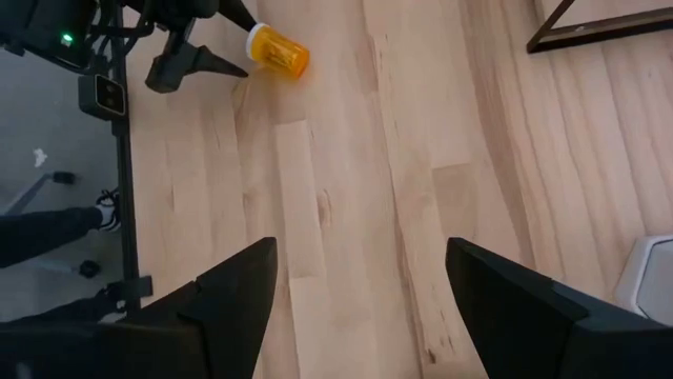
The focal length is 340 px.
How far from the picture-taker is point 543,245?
0.374 m

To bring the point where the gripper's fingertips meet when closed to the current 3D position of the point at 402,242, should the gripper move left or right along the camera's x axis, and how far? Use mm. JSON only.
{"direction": "right", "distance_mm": 68}

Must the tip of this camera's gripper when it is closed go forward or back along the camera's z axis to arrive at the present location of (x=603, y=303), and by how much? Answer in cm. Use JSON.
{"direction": "back", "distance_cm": 4.4}

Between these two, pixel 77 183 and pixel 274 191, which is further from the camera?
pixel 77 183

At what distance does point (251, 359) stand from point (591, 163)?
0.430 m

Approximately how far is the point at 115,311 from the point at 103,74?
304mm

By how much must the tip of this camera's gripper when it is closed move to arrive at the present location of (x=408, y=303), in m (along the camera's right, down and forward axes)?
(0.074, 0.108, 0.278)

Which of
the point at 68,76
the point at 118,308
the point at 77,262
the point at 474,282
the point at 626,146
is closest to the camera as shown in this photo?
the point at 474,282

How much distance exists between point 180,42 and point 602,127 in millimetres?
465

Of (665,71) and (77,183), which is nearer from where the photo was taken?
(665,71)

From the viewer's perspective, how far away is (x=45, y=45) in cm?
27.9

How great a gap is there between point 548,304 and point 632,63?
0.465m

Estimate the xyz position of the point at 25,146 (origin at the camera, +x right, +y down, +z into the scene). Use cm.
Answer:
(-131.3, -19.3, 144.3)

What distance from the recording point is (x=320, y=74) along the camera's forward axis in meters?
0.430

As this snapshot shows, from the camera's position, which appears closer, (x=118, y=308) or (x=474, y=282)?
(x=474, y=282)

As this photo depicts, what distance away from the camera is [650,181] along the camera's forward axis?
0.367m

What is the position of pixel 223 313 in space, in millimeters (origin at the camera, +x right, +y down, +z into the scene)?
(-21, 23, 66)

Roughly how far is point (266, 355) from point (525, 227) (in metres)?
0.331

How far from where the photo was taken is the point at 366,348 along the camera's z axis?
1.272 feet

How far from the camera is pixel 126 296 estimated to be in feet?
1.390

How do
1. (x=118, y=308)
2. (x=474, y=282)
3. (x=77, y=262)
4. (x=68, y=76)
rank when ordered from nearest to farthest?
1. (x=474, y=282)
2. (x=118, y=308)
3. (x=77, y=262)
4. (x=68, y=76)

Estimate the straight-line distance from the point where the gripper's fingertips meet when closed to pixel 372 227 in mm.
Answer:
295

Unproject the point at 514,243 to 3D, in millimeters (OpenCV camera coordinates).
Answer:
(202, 57, 379)

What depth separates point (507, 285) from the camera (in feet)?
0.247

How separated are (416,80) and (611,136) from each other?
0.224 m

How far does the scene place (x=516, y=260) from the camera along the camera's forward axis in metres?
0.377

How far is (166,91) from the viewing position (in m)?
0.352
